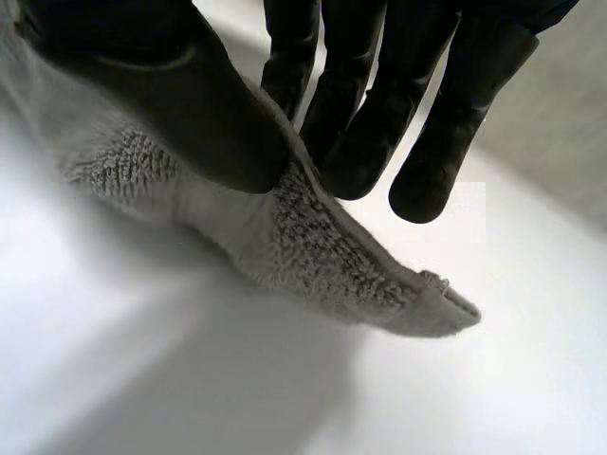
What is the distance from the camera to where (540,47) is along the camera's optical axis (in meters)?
0.561

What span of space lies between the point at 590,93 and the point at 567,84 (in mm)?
33

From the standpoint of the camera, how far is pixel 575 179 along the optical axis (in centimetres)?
59.3

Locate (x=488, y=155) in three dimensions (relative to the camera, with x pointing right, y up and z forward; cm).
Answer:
(32.9, 11.9, 64.8)

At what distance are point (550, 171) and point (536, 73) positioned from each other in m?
0.157

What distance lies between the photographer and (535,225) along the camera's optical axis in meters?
0.540

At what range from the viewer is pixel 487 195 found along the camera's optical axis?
1.782ft

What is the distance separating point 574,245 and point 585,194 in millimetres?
107

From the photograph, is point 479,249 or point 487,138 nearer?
point 479,249

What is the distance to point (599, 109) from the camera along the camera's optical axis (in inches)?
21.57

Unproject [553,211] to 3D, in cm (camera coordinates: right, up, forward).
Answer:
(40.6, 2.0, 59.3)

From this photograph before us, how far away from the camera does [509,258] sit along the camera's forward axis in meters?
0.463

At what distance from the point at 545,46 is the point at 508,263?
0.350 m

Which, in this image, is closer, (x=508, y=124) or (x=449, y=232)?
(x=449, y=232)

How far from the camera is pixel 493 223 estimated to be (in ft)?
1.640

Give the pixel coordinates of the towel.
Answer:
(314,251)

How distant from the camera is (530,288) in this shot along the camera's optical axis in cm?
43.5
